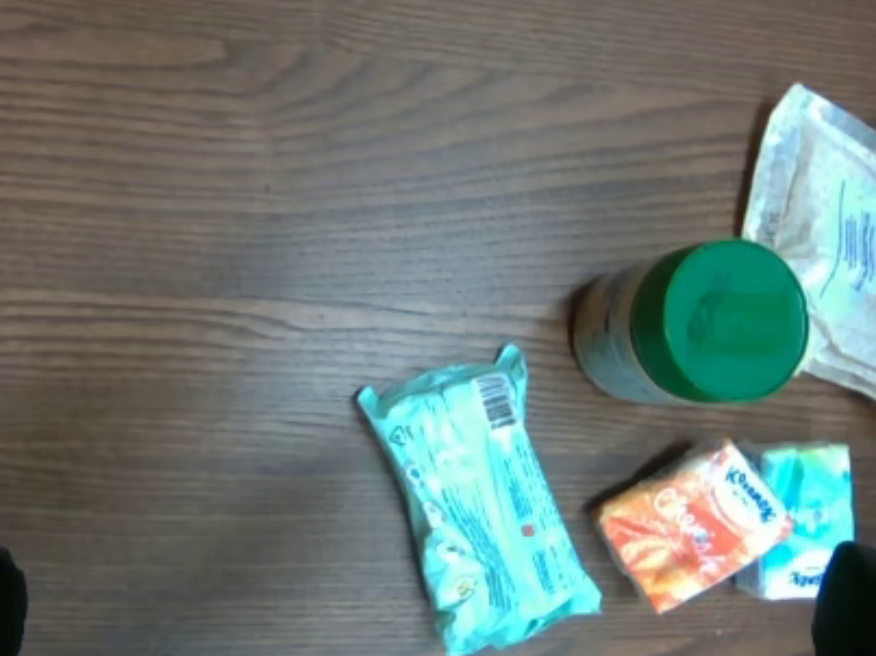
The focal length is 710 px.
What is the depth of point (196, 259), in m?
0.32
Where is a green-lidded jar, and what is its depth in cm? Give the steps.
Location: (690, 324)
Edge pixels: (574, 321), (807, 321)
Apparent span = 807 - 574 = 233 px
Actual span ≈ 9.7 cm
Distance from the camera = focal length × actual span / apparent span = 710 × 9.7 / 233 = 29.6 cm
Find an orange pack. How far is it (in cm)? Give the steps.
Location: (694, 522)
Edge pixels: (620, 566), (763, 484)
Apparent span = √((763 - 620)² + (566 - 484)²) = 165 px
Actual span ≈ 7.5 cm
Distance from the camera = focal length × actual span / apparent span = 710 × 7.5 / 165 = 32.3 cm
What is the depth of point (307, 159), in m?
0.34
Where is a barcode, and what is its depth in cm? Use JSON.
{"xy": [492, 383], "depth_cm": 32.2}
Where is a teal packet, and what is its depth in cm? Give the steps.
Location: (507, 578)
Edge pixels: (437, 371), (525, 639)
Apparent span = √((525 - 437)² + (639 - 371)²) = 282 px
Actual span ≈ 12.6 cm
Distance from the camera = focal length × actual span / apparent span = 710 × 12.6 / 282 = 31.7 cm
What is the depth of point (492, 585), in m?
0.31
